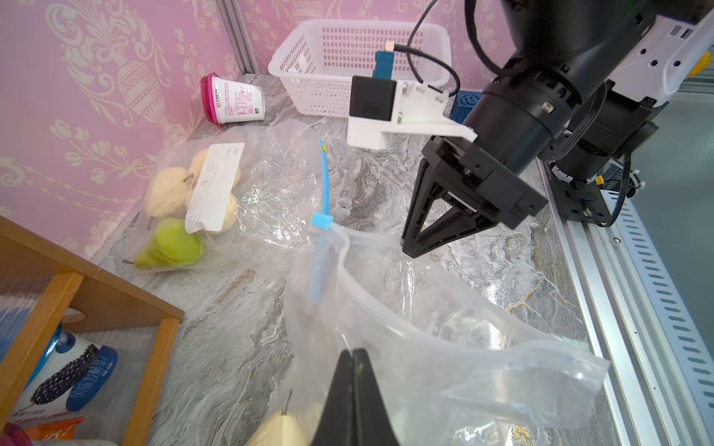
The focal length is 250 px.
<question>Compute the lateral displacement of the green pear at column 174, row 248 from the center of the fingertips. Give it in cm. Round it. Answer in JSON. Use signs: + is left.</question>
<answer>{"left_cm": 24}</answer>
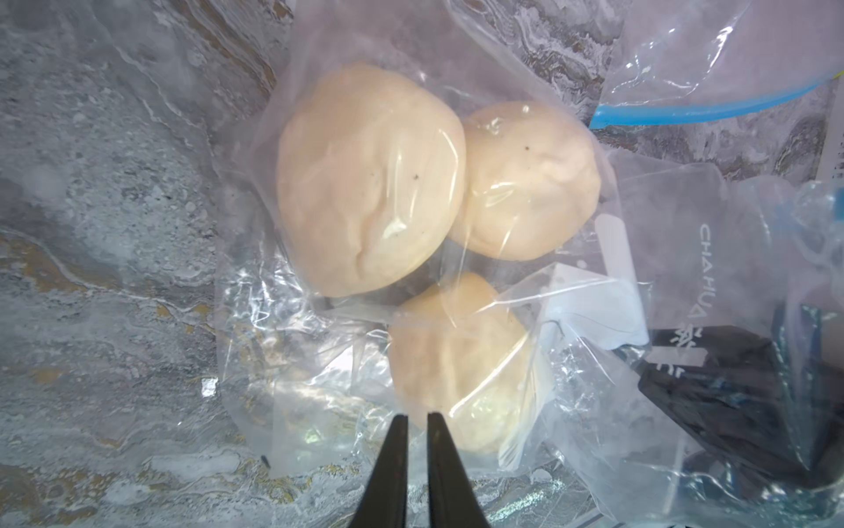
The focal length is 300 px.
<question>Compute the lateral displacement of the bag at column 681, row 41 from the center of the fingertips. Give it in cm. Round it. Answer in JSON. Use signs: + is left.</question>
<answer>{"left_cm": -21}</answer>
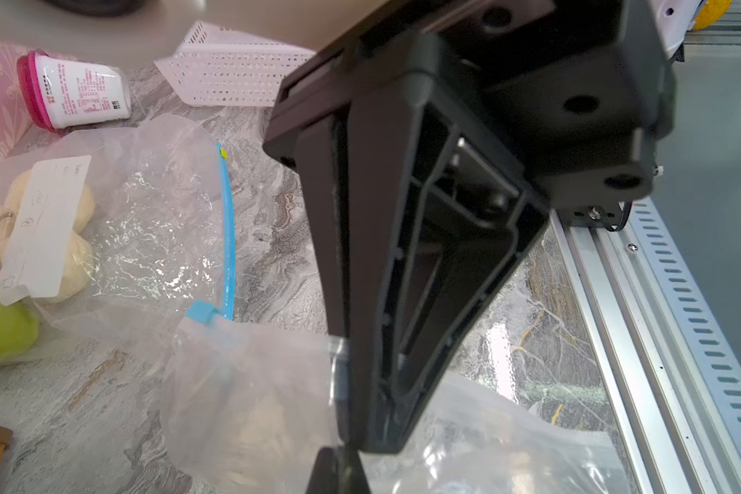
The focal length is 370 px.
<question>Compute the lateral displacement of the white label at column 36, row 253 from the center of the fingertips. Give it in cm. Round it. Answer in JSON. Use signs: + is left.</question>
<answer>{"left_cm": 24}</answer>
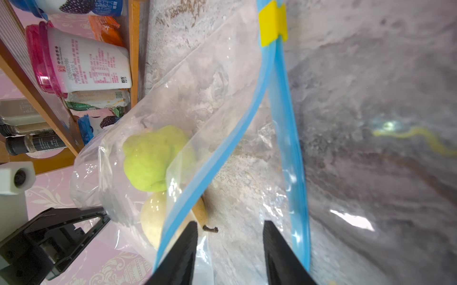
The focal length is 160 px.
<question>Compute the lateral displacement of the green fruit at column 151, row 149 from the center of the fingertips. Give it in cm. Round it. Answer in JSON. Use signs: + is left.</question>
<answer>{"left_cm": 8}</answer>
